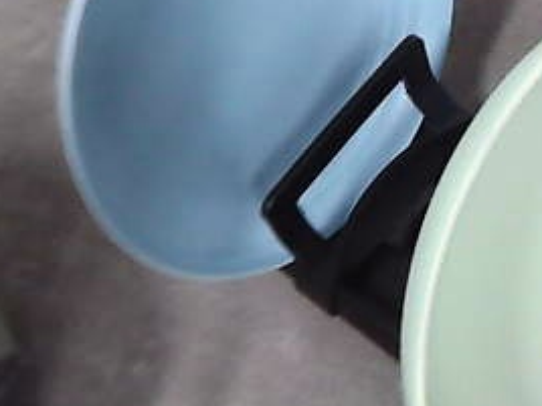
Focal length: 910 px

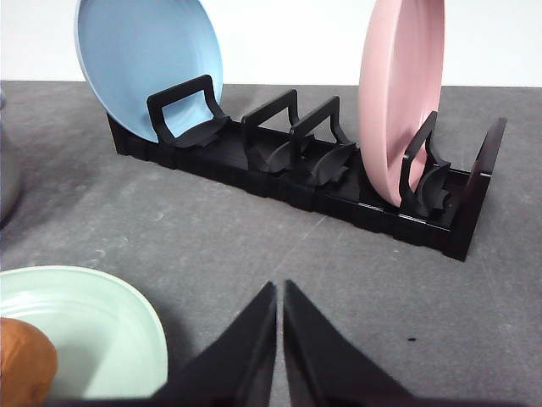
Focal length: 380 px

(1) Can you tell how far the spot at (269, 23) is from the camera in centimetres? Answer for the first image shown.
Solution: 39.3
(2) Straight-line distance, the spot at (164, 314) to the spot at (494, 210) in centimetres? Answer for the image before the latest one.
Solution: 22.5
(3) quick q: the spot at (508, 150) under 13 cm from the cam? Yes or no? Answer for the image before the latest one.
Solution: no
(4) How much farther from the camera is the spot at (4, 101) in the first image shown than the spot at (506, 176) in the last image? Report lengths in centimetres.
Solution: 13.0
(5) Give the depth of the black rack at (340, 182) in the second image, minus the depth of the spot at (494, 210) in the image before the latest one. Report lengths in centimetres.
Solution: 12.1
